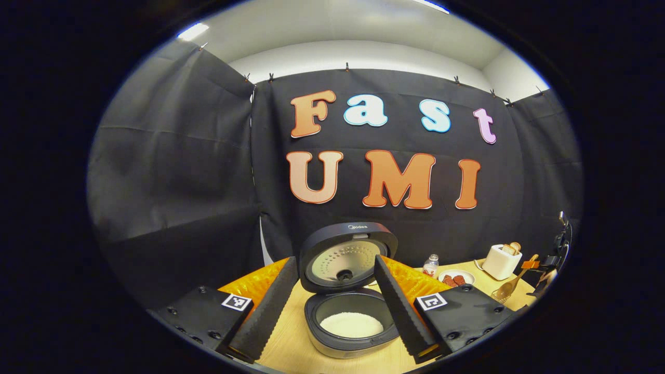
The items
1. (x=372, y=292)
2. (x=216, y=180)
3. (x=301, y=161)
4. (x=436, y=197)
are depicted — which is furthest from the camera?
(x=301, y=161)

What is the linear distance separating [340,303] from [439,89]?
1.252m

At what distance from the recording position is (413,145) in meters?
0.750

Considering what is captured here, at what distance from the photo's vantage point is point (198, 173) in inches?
20.91

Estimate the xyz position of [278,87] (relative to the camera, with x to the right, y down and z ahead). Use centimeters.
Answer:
(-37.2, -79.7, 89.5)

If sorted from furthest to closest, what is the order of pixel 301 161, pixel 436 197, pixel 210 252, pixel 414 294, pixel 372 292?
pixel 301 161 → pixel 436 197 → pixel 210 252 → pixel 372 292 → pixel 414 294

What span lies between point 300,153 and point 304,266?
0.744 metres

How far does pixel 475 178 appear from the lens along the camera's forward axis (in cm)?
66.5

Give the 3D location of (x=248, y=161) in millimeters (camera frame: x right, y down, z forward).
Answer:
(-519, -196, 910)

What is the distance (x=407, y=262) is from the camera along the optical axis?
79.3cm

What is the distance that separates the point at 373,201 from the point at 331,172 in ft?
0.913

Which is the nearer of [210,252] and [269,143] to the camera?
[210,252]

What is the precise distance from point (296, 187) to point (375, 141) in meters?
0.525

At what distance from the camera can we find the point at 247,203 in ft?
2.914

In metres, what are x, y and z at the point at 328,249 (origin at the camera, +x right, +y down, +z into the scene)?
(-0.008, 0.135, 0.309)

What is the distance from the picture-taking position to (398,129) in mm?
762

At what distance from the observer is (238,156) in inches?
32.25

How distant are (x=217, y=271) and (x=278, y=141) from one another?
908 millimetres

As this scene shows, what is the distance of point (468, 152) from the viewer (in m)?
0.666

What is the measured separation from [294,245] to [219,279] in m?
0.555

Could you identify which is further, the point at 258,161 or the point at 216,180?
the point at 258,161

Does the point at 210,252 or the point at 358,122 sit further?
the point at 358,122

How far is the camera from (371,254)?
36.2cm
